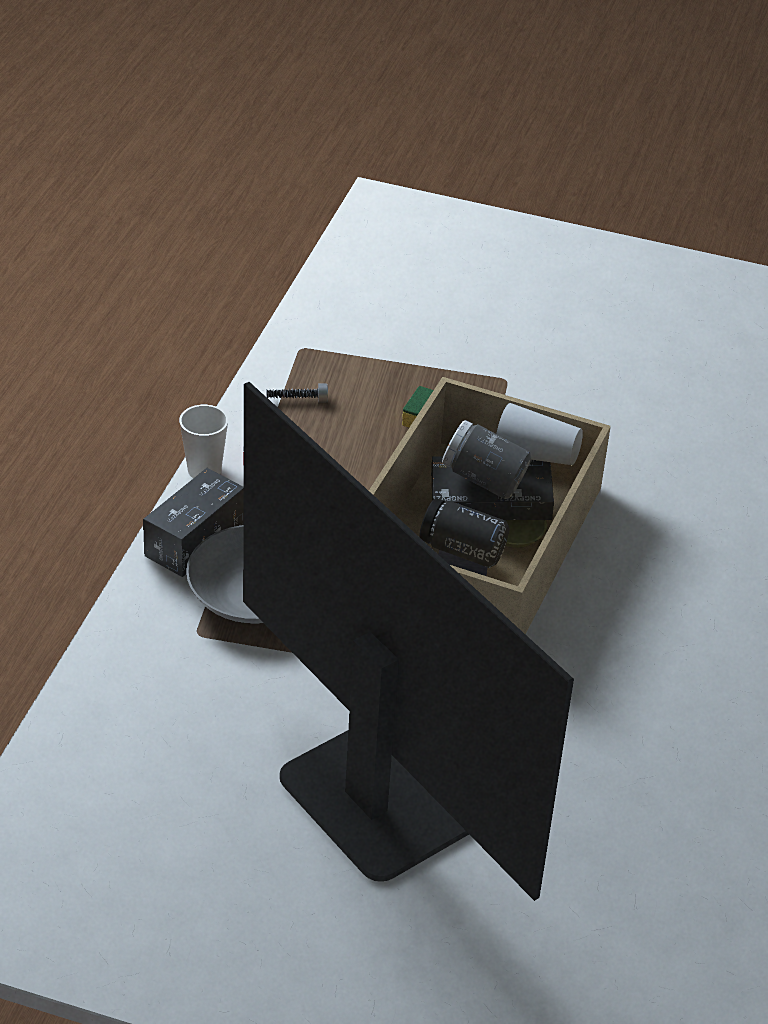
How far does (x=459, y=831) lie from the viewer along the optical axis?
2.549 metres

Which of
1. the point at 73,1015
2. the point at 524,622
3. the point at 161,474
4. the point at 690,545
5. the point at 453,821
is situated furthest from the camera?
the point at 161,474

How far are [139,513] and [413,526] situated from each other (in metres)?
1.242

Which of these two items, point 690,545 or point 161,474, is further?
point 161,474

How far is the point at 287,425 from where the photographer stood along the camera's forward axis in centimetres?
239.3

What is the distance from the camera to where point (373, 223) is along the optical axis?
3543mm

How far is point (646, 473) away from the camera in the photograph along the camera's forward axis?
3.086m

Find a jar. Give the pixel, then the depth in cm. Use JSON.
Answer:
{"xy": [487, 459], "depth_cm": 287.2}

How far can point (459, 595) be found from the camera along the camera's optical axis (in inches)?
87.38

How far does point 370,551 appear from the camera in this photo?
234.6cm

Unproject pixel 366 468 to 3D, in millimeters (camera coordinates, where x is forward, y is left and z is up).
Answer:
(3064, 26, 64)

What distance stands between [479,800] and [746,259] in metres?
2.755

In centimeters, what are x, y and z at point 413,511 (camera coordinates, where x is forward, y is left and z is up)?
(299.4, -4.3, 0.1)

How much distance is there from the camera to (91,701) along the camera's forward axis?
2.694 meters

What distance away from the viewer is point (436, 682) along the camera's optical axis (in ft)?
7.669

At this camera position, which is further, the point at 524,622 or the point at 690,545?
the point at 690,545

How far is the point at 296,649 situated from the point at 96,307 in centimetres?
214.8

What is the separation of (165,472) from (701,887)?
76.55 inches
